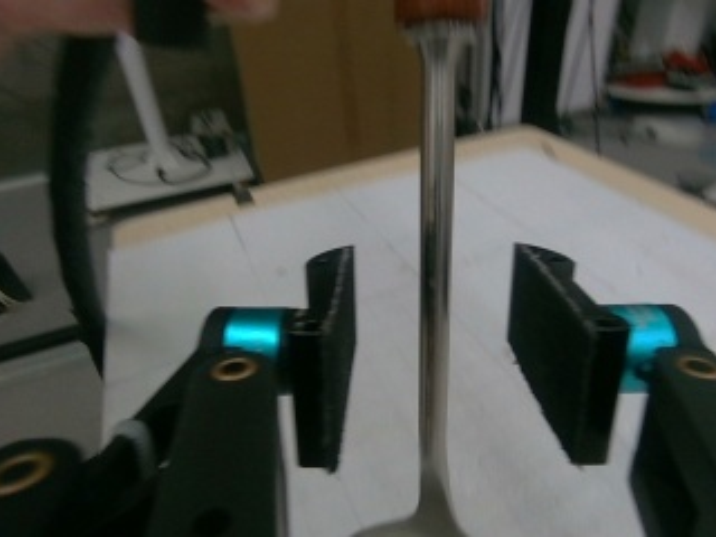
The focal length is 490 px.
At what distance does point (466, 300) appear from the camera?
0.381 metres

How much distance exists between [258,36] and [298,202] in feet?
4.558

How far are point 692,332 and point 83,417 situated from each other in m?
1.367

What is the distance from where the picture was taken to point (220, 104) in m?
2.441

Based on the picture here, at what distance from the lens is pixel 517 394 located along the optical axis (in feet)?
0.984

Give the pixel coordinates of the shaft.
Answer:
(435, 224)

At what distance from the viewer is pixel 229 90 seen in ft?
7.958

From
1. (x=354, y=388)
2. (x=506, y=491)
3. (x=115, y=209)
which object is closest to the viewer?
(x=506, y=491)

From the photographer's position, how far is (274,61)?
175.6cm

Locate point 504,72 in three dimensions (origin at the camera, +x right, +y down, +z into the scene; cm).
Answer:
(43.0, -57.4, 139.7)

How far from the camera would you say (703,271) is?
38.1 centimetres

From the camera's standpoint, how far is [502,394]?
301 millimetres

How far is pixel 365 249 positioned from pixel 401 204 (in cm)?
9.3

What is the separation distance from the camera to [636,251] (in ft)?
1.356

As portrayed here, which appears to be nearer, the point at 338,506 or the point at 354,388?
the point at 338,506

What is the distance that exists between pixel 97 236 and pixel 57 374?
2.324 feet

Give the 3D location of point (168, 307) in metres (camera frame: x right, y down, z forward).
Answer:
(-0.155, 0.032, 0.410)

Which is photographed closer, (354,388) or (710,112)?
(354,388)
